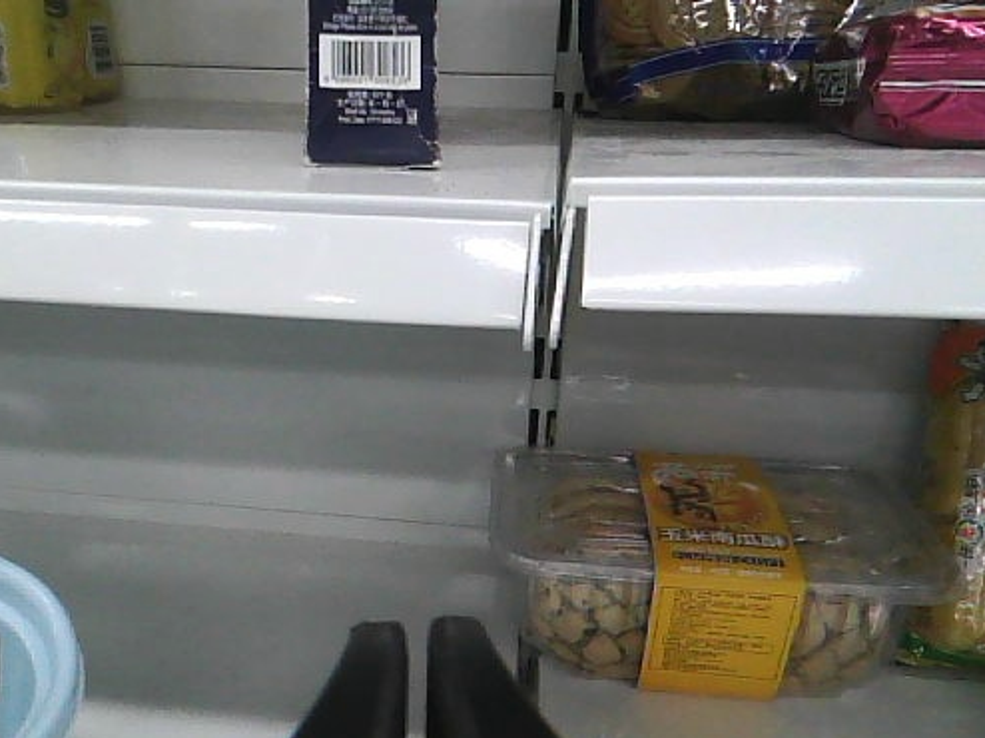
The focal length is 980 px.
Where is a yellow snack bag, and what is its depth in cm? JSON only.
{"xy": [8, 50], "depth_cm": 48.6}
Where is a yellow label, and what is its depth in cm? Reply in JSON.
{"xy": [726, 603], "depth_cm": 50.1}
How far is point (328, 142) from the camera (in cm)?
32.1
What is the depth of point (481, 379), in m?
0.65
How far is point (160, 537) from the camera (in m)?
0.71
